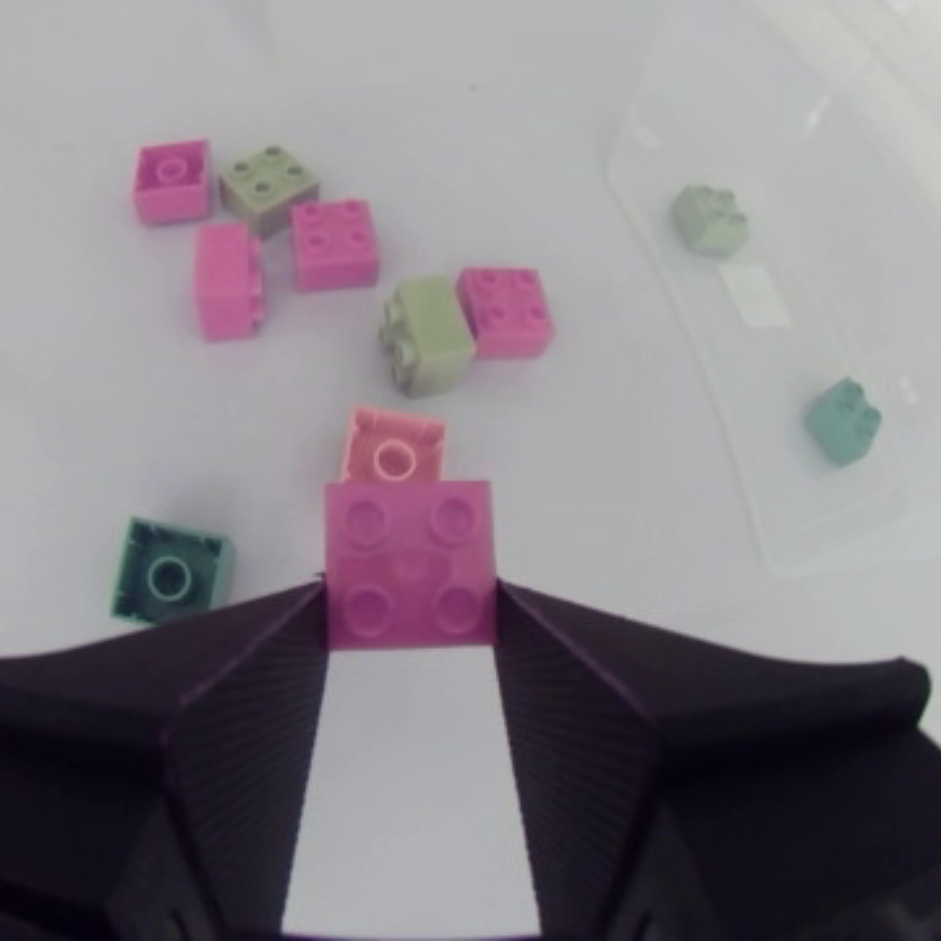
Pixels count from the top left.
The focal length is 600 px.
Q1. Grasp planning: width of the red brick at pixel column 409, row 560? Give it in inches.
A1. 1.1 inches

Q2. quick check: the red brick at pixel column 409, row 560 or the orange brick at pixel column 390, row 448 closer to cam?
A2. The red brick

Q3. Report the point-to-point distance between the red brick at pixel column 409, row 560 and the orange brick at pixel column 390, row 448. Give it in inches.
A3. 3.6 inches

